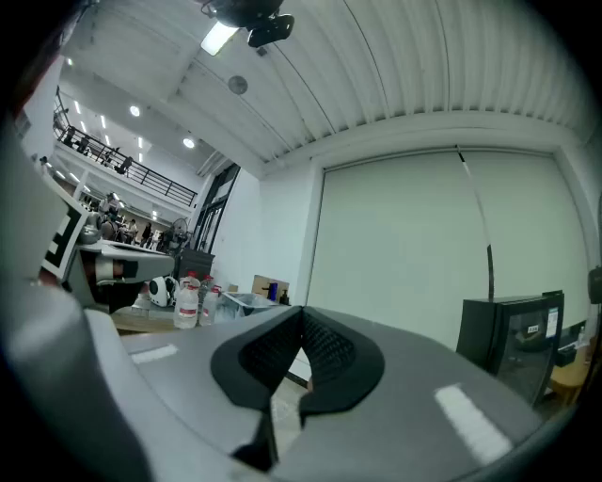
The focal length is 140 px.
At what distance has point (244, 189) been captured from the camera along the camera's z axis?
109.12 inches

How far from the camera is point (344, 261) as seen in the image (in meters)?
1.363

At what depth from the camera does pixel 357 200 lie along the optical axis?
146.9cm

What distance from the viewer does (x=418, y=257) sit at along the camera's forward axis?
3.268 feet

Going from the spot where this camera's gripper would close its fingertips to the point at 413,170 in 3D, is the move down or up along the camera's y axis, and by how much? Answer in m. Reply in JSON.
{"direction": "up", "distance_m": 0.758}

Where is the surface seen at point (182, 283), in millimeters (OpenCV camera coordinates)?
(-1496, 566, 1394)

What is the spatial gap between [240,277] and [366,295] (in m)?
1.661

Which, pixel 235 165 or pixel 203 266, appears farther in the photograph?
pixel 235 165

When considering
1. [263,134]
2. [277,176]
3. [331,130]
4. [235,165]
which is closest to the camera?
[331,130]

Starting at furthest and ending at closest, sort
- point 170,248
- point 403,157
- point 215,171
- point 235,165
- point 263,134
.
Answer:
point 215,171
point 235,165
point 170,248
point 263,134
point 403,157

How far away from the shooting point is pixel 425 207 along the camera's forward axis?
3.445 feet

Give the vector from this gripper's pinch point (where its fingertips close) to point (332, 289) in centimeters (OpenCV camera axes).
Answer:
(29.5, 45.7, 123.7)

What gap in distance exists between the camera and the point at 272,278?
1572mm

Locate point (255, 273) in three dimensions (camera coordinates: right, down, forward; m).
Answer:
(-0.623, 0.461, 1.762)

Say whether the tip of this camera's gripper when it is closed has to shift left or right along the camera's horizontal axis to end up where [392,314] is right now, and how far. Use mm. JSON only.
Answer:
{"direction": "right", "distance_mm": 745}

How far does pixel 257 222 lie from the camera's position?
6.860 feet

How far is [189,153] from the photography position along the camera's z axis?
15.768 feet

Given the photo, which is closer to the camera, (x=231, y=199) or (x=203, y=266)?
(x=203, y=266)

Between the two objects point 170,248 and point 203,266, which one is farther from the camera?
point 170,248

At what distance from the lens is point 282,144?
1921 mm

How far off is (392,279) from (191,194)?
791.5cm

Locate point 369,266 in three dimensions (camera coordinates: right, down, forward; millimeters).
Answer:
(600, 264, 1215)

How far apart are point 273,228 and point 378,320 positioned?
1552 millimetres

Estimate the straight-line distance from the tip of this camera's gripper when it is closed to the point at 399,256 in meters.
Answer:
1.296

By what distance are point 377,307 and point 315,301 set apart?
614mm

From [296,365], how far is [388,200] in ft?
6.054

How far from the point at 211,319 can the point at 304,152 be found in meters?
2.470
